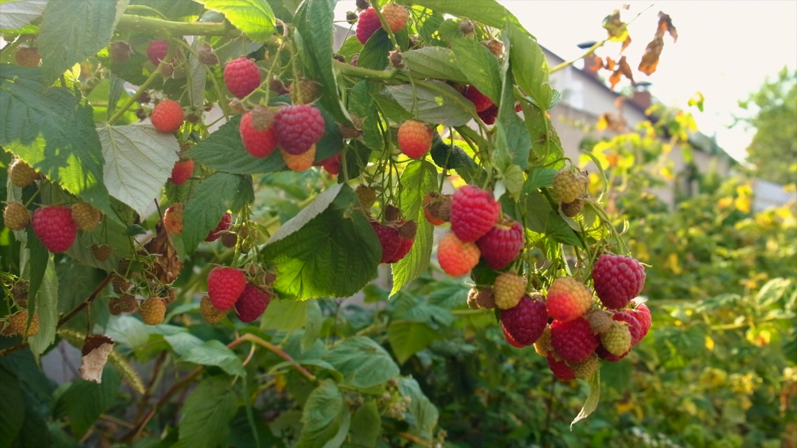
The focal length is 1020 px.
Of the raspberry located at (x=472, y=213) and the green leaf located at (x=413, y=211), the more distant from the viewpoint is the green leaf.
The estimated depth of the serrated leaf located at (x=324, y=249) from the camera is 45 centimeters.
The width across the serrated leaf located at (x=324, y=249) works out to 5 centimeters.
